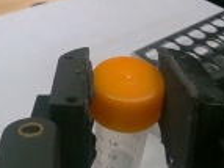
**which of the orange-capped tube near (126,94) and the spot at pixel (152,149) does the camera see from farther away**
The spot at pixel (152,149)

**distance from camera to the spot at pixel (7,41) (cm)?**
About 44.6 centimetres

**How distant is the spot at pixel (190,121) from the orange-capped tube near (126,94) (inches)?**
About 0.9 inches

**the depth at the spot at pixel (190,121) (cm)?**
About 8.1 centimetres

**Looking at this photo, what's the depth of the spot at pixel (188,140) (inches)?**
About 3.2 inches

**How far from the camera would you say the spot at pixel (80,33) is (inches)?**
About 19.2 inches

